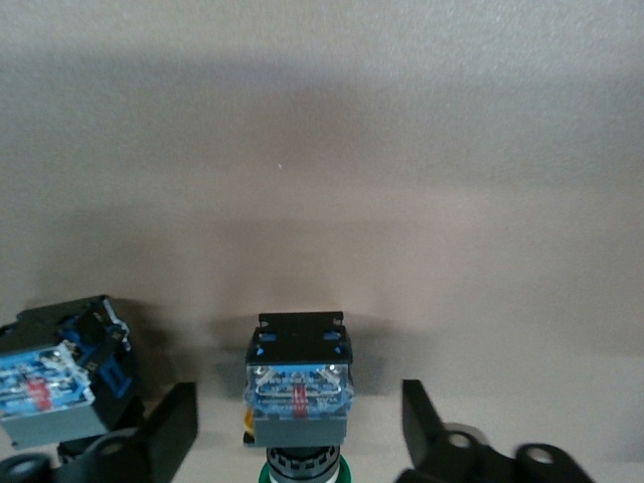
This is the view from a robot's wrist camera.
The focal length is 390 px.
I'd like to know the distance between the spot at pixel [627, 63] and the green-capped button @ [299, 387]. (Unit: mm) Just the number. 140
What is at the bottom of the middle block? A round green part with a black collar is at the bottom of the middle block.
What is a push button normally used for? It is pressed to switch or control a machine or circuit.
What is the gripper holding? Nothing; its jaws are open
Can you tell how far the green-capped button @ [299, 387] is from the camera? (Unit: mm) Just the number. 129
